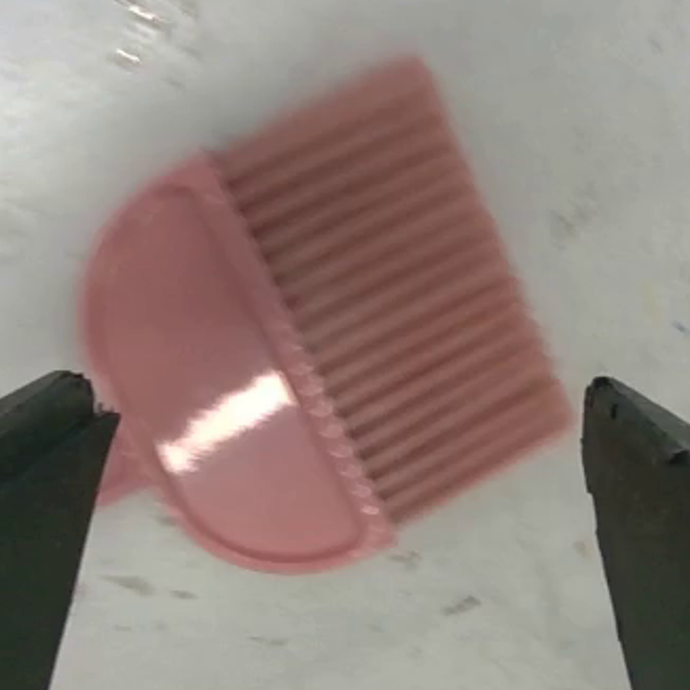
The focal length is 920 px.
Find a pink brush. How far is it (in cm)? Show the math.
Position in the image: (318, 360)
Edges: (212, 155), (380, 546)
Size in the image = √((380 - 212)² + (546 - 155)²) = 426 px
True size ≈ 12.1 cm
Distance = focal length × true size / size in the image = 920 × 12.1 / 426 = 26.1 cm
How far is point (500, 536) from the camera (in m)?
0.28
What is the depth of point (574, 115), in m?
0.26
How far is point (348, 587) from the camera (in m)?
0.27
